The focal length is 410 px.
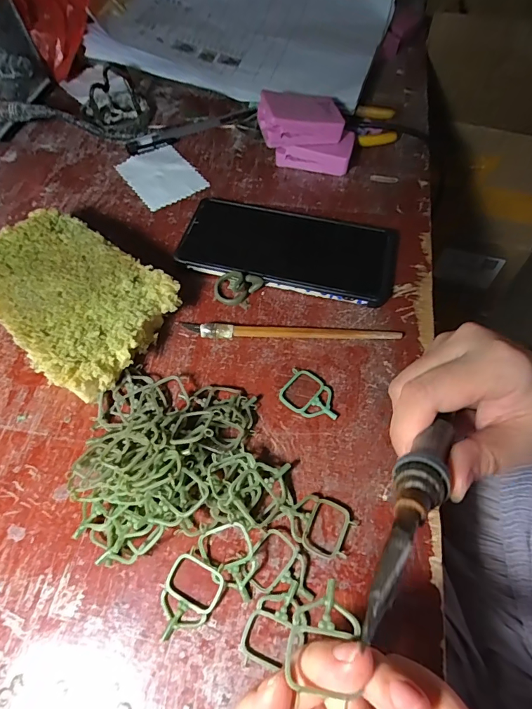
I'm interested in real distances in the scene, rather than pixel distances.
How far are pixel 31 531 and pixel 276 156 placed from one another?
1.183 ft

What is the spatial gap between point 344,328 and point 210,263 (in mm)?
113

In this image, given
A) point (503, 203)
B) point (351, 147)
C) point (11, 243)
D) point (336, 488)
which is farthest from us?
point (503, 203)

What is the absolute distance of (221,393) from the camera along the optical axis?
10.55 inches

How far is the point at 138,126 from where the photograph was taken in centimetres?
42.0

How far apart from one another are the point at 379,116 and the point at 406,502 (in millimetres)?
410

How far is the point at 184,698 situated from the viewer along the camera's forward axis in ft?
0.62

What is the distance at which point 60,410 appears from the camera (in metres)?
0.26

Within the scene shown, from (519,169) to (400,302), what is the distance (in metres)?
0.44

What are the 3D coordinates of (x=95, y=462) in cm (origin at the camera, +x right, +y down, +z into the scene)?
(-9.2, 5.8, 22.0)

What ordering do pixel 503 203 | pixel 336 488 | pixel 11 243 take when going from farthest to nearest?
pixel 503 203
pixel 11 243
pixel 336 488

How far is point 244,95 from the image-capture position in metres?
0.44

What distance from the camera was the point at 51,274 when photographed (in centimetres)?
26.6

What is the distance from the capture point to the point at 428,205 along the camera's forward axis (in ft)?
1.21

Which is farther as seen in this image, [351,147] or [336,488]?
[351,147]

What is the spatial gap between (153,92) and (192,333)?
0.34 metres

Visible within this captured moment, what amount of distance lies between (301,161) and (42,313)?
26.9 centimetres

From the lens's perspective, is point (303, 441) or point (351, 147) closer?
point (303, 441)

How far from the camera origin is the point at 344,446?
0.25m

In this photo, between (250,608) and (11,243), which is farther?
(11,243)

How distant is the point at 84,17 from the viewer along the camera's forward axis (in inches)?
17.04

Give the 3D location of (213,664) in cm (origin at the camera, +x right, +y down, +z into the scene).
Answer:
(-2.5, 14.8, 19.6)

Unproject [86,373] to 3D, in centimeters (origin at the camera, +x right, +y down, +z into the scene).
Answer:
(-10.4, 1.1, 23.9)
